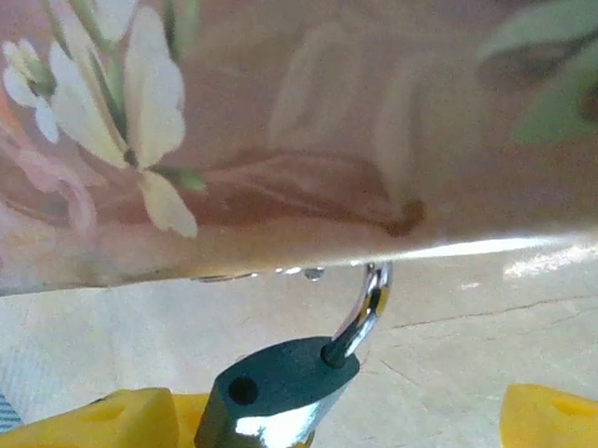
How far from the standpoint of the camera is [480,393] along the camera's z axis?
155 millimetres

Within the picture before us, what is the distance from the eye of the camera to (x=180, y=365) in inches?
10.85

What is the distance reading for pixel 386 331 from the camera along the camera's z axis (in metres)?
0.167

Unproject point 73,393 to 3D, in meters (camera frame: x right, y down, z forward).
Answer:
(-0.192, 0.144, 0.426)

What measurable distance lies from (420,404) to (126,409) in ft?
0.401

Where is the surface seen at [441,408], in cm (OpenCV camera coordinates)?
(5.0, 6.5, 16.8)

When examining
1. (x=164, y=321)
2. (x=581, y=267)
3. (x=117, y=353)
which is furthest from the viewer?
(x=117, y=353)

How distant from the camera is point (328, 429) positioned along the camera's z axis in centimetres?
21.6

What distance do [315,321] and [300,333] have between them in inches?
0.51

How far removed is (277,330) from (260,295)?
0.056 ft

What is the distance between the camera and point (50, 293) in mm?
347

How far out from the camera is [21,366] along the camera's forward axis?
0.487 metres

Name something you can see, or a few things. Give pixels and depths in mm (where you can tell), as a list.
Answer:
- pink picture-printed box [347,87]
- padlock [275,397]: 78 mm

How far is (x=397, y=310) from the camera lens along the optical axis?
160mm

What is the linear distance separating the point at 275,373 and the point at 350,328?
1.5 centimetres

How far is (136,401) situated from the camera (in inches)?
3.32

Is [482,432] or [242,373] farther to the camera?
[482,432]

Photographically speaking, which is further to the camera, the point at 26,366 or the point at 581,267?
the point at 26,366
